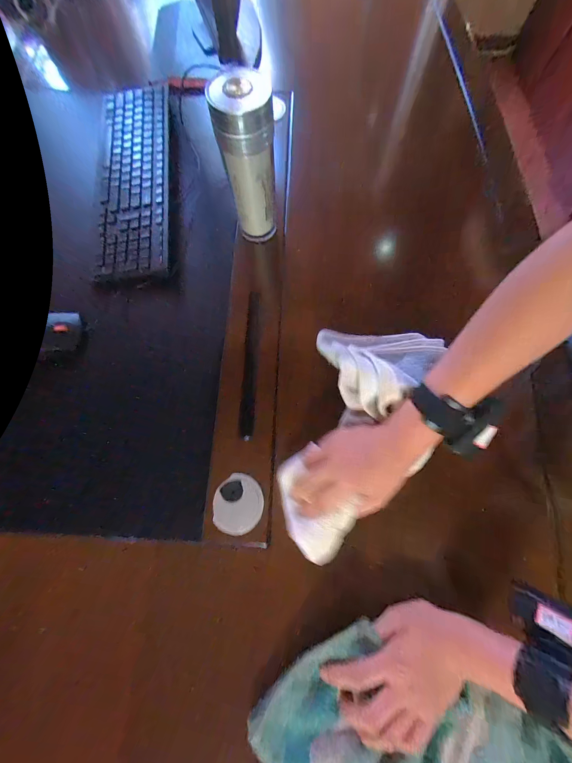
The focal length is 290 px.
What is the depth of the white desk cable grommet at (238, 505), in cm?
35.9
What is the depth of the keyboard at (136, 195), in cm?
48.4
